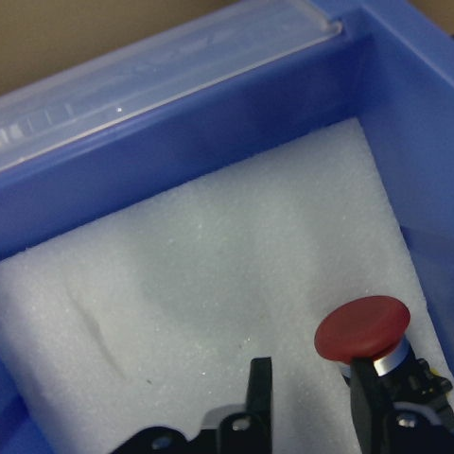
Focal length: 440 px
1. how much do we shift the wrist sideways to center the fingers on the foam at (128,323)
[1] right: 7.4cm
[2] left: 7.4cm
[2]
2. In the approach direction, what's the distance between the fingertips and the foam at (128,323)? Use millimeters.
24mm
